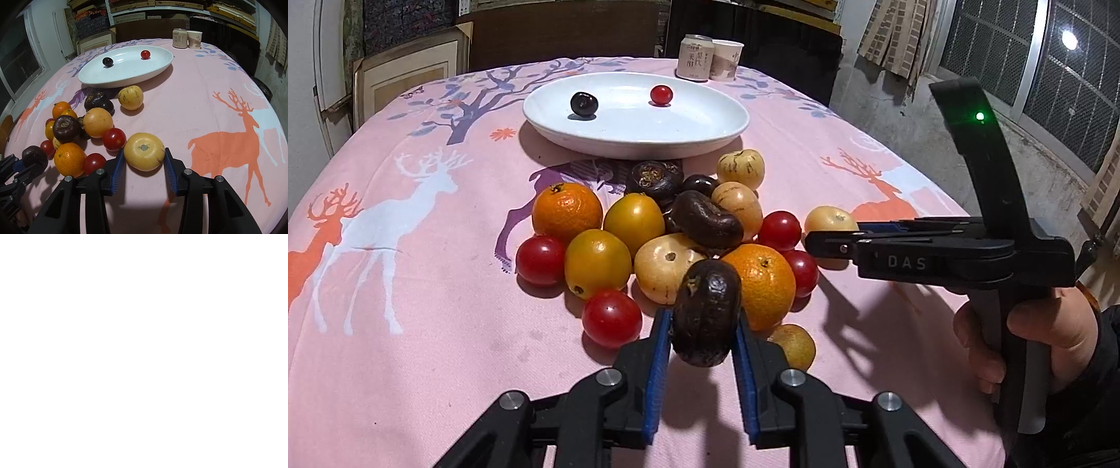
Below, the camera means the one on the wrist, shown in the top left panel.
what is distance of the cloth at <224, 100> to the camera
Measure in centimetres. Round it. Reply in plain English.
The depth of the cloth at <224, 100> is 17 cm.
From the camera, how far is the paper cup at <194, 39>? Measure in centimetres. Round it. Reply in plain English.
From where the picture was taken, the paper cup at <194, 39> is about 33 cm away.
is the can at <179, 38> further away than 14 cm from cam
Yes.
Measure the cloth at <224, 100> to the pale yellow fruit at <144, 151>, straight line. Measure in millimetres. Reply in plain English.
Between the cloth at <224, 100> and the pale yellow fruit at <144, 151>, the distance is 180 mm.
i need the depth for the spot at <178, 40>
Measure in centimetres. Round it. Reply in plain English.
The camera sees the spot at <178, 40> at a depth of 35 cm.
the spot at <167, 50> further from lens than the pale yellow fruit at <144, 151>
Yes.
